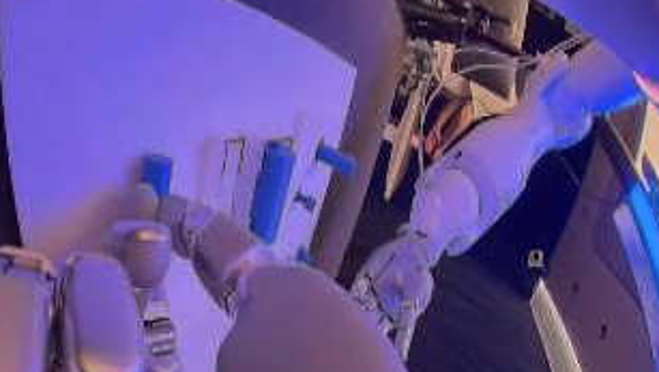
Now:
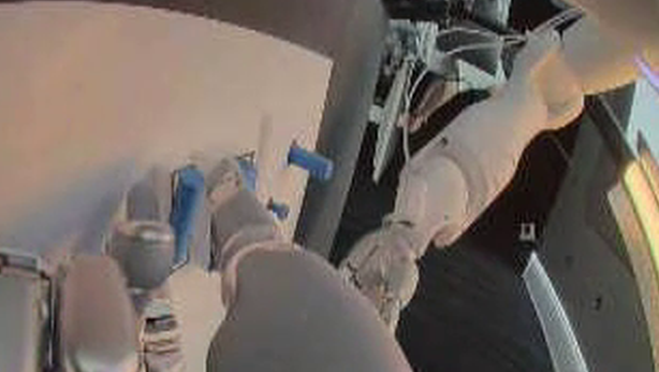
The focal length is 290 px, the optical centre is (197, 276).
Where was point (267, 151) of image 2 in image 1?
[300, 143]
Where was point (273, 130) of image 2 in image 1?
[305, 125]
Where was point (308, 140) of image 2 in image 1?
[334, 139]
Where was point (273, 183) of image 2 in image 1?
[303, 176]
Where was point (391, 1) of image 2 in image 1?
[410, 20]
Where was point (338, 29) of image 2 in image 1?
[362, 40]
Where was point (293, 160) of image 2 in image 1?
[320, 156]
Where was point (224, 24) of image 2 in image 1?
[270, 19]
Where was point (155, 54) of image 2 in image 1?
[216, 33]
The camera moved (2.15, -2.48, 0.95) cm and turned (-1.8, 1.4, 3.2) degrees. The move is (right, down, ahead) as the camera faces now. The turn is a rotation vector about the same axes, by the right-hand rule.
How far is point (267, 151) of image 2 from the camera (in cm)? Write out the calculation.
Same point in image 1: (300, 143)
Lens distortion: too large to triangulate
Depth ≈ 24.3 cm
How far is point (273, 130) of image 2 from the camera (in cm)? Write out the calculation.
Same point in image 1: (305, 125)
Lens distortion: too large to triangulate
Depth ≈ 24.3 cm
